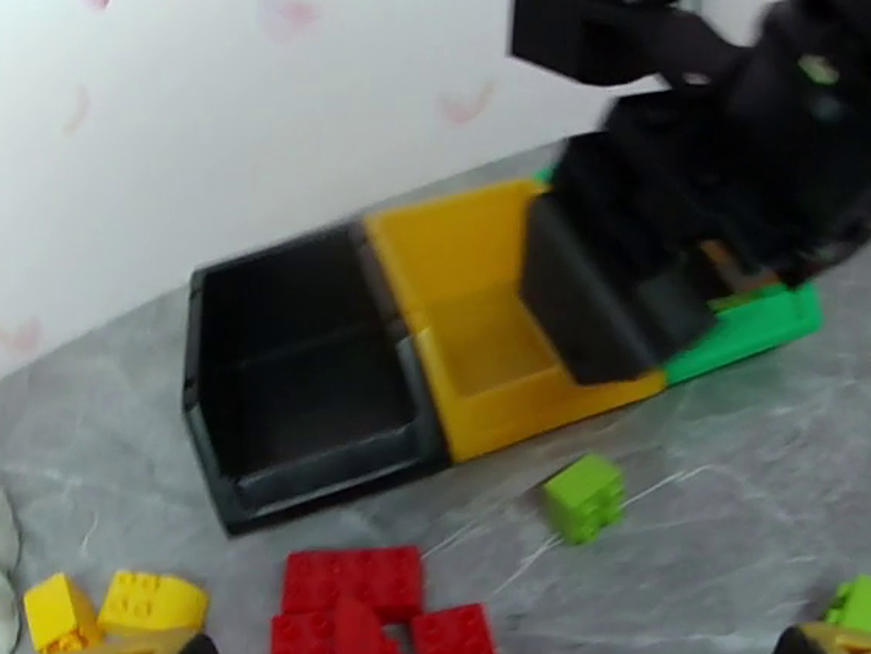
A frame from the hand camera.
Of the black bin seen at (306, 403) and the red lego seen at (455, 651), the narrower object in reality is the red lego.
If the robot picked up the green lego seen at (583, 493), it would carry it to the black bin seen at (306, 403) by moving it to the left in the frame.
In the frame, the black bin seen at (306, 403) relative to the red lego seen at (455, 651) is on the left.
